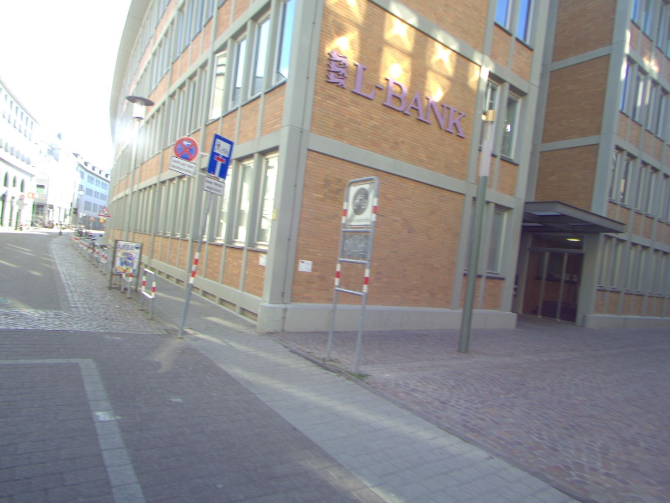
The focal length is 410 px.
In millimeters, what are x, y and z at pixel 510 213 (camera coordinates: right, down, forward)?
(5130, -1053, 12306)

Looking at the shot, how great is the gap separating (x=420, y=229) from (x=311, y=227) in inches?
122

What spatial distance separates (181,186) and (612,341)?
1423 centimetres

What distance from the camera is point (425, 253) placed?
402 inches

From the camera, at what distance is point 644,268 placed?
721 inches

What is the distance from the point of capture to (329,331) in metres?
8.30

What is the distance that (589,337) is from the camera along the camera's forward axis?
41.5 feet

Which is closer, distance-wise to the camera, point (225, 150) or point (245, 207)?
point (225, 150)

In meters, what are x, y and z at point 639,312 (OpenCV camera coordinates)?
(13.00, 2.50, 18.06)

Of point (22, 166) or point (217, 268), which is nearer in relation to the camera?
point (217, 268)

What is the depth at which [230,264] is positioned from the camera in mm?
9555

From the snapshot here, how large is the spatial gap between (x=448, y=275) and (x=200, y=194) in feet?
23.7

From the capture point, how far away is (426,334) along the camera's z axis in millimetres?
9504

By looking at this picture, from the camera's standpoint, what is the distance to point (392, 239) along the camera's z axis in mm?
9479

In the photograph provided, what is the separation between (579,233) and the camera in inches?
628

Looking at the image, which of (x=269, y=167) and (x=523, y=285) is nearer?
(x=269, y=167)

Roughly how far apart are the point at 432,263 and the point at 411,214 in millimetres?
1397

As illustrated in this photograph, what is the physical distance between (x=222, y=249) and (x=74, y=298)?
331 cm

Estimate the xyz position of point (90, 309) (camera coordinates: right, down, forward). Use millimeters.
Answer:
(-4683, 1062, 7739)

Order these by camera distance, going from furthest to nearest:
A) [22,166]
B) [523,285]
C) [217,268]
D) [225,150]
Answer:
1. [22,166]
2. [523,285]
3. [217,268]
4. [225,150]

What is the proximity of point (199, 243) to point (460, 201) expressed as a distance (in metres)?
7.12

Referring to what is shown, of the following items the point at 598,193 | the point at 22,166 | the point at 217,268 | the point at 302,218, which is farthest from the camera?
the point at 22,166

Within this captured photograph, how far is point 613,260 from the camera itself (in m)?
16.2
